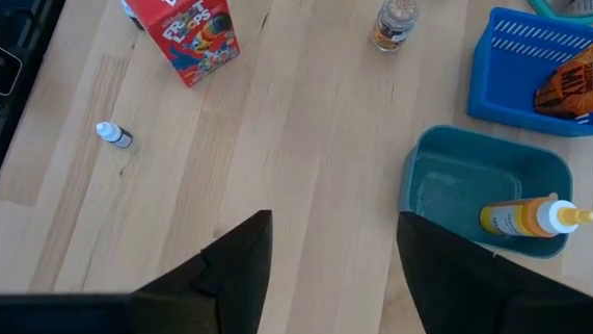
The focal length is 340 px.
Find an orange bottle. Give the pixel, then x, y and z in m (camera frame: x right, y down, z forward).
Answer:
[538,217], at (0.206, 0.043, 0.278)

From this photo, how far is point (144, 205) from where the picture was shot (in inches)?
14.14

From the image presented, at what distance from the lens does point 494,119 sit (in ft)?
1.21

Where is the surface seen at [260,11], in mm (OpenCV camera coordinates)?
(-43, -184, 403)

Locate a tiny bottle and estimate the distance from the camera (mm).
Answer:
[113, 136], 340 mm

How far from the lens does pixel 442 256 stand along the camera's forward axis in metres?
0.08

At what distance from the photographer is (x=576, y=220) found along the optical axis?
254 mm

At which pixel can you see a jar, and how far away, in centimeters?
(394, 21), 34.8 centimeters

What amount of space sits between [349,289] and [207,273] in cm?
31.1

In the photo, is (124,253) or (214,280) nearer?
(214,280)

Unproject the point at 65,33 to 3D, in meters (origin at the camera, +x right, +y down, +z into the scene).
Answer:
(-0.264, -0.153, 0.394)

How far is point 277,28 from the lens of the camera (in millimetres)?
400

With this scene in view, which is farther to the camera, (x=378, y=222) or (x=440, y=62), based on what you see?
(x=440, y=62)

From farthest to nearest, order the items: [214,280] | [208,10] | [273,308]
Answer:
1. [273,308]
2. [208,10]
3. [214,280]

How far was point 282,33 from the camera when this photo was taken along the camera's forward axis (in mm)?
399

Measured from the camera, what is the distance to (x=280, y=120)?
37.9cm

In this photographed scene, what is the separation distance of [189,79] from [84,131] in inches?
5.02

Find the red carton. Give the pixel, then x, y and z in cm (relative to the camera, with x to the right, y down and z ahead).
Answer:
(180, 27), at (-9.9, -11.9, 29.1)

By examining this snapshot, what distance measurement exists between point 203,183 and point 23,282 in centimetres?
20.0

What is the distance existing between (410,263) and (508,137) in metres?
0.36

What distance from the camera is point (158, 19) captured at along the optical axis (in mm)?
268
